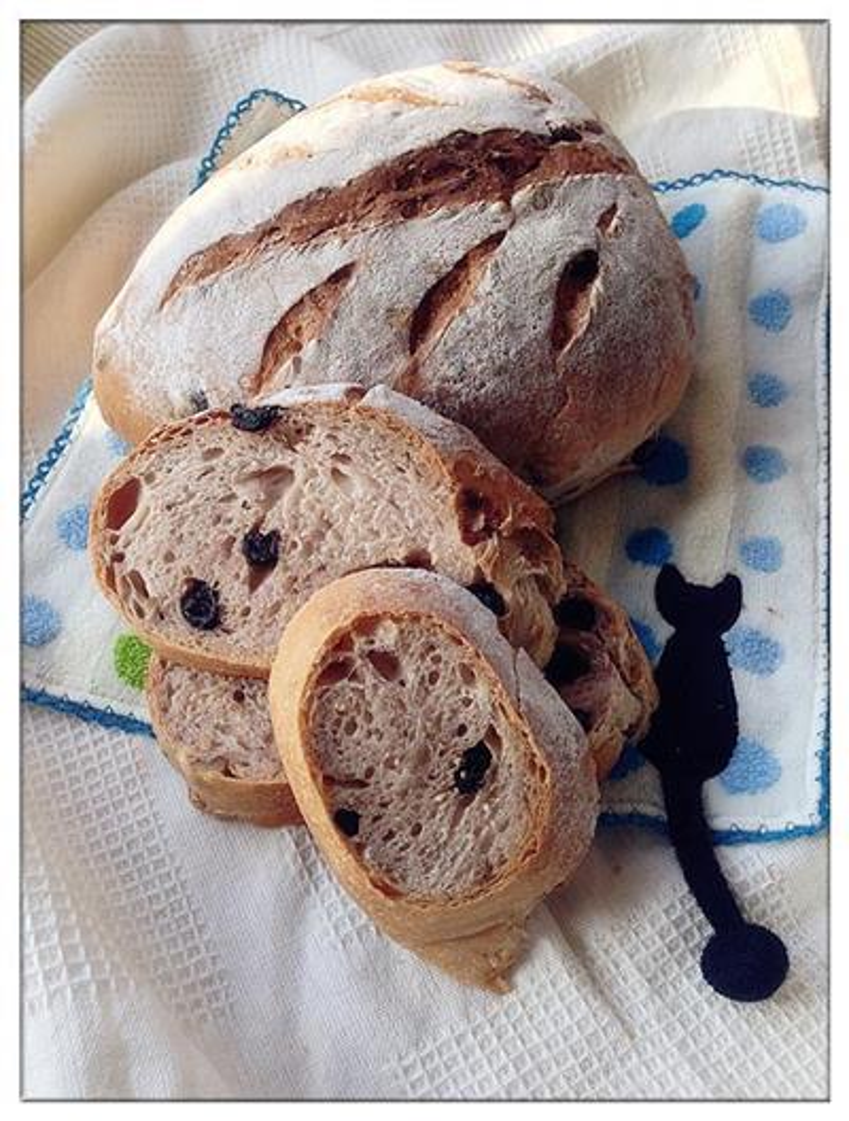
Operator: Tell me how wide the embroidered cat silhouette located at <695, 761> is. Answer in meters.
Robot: 0.020 m.
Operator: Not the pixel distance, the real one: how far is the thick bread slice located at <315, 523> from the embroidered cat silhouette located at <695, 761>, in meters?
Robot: 0.126 m.
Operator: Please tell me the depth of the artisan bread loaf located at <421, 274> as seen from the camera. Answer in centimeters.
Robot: 60.8 cm.
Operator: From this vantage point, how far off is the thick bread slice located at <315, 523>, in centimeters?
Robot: 58.1 cm.
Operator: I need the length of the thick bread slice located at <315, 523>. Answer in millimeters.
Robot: 124 mm.
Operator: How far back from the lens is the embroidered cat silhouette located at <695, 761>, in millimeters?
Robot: 601 mm.
